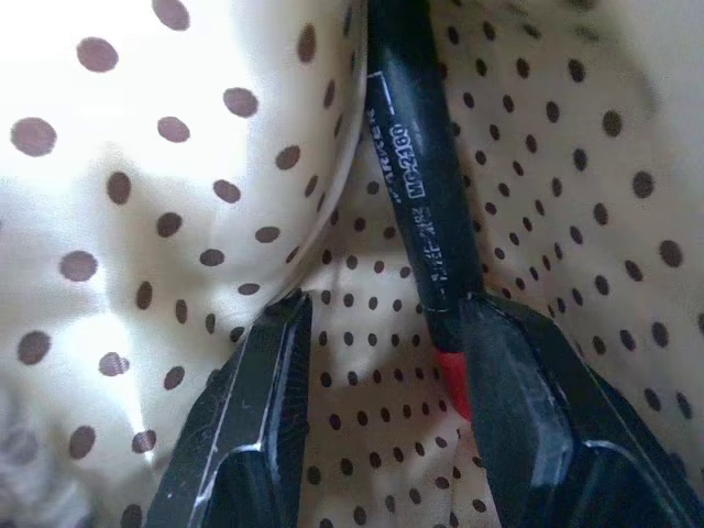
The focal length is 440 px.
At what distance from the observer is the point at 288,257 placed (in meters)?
0.088

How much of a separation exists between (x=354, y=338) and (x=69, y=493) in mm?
71

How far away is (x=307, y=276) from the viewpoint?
0.109 meters

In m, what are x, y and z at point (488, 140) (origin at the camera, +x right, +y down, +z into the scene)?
(0.035, -0.030, 0.106)

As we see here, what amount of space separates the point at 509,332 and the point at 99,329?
6.9 cm

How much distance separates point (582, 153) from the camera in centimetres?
7.9

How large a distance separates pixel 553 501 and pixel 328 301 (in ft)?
0.220

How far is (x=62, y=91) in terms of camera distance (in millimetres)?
58

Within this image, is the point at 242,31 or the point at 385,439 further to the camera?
the point at 385,439

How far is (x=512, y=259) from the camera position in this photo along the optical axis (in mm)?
121

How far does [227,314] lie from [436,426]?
75 mm

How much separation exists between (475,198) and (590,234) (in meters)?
0.039

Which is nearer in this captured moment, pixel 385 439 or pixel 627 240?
pixel 627 240

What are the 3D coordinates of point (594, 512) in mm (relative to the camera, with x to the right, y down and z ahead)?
(35, 35, 61)

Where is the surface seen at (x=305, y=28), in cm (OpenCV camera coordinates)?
(-0.6, -3.4, 6.2)

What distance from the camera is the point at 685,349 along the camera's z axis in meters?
0.070

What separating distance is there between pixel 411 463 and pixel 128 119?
10.9 centimetres

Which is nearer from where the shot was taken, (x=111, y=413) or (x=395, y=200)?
(x=111, y=413)

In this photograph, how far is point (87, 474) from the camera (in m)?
0.072

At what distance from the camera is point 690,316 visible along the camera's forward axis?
0.068m

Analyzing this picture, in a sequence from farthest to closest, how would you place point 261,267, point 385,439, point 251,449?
point 385,439, point 261,267, point 251,449

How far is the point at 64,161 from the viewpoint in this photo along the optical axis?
6.0cm

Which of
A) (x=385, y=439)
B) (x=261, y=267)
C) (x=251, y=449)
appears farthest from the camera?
(x=385, y=439)
